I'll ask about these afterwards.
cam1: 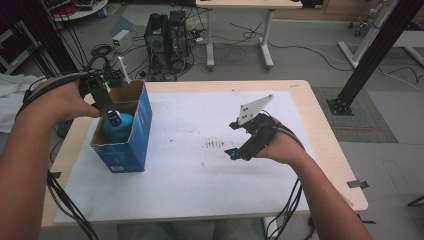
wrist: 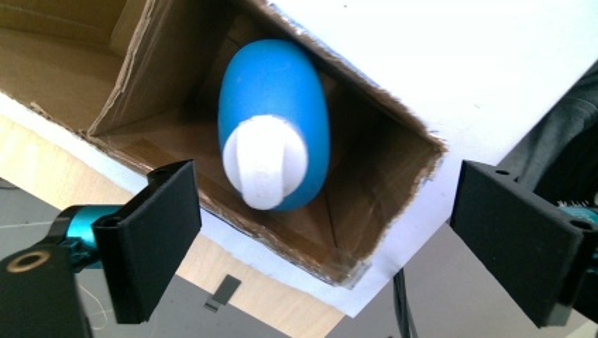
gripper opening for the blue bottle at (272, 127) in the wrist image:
49 mm
